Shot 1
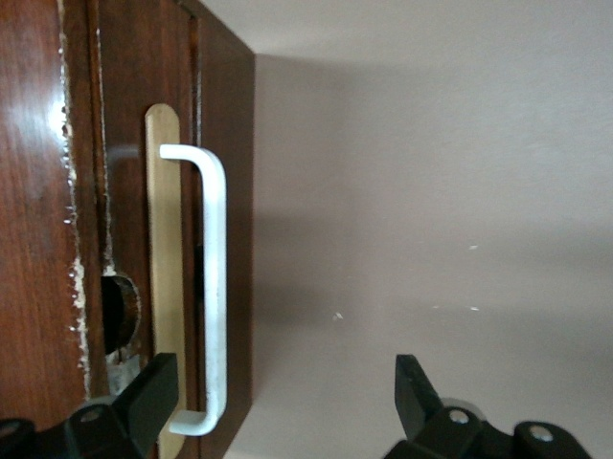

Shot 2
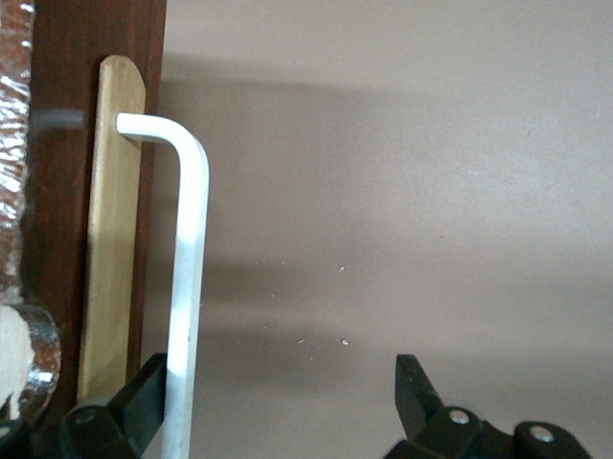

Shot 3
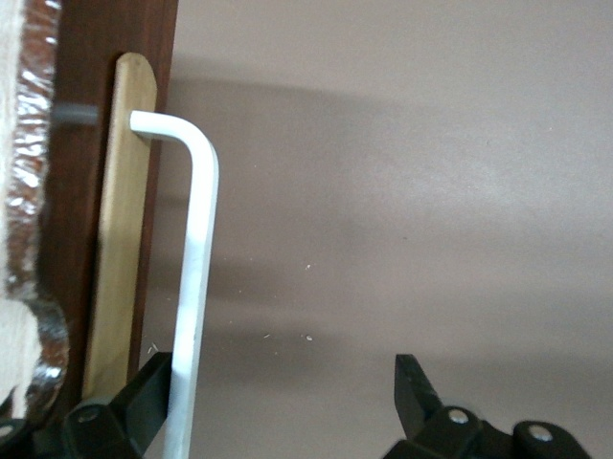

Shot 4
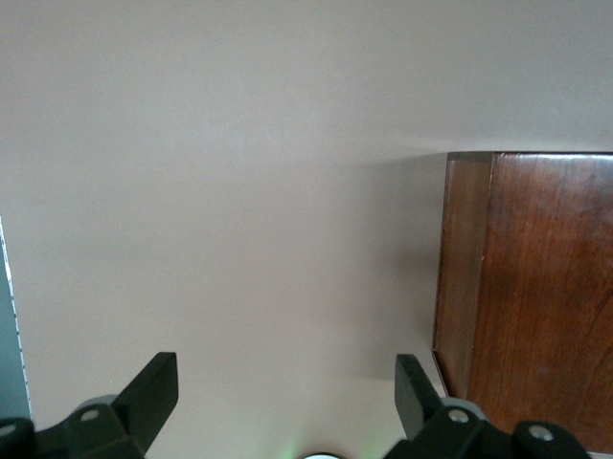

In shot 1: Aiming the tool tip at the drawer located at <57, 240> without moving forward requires 9 cm left and 6 cm up.
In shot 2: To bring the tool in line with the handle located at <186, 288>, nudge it left.
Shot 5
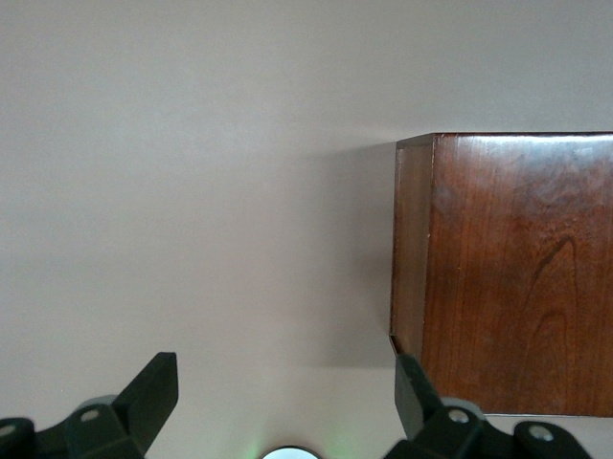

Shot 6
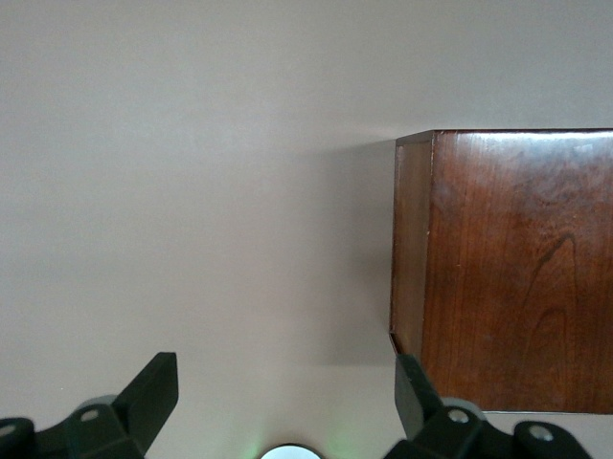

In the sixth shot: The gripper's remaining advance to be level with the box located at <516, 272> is 26 cm.
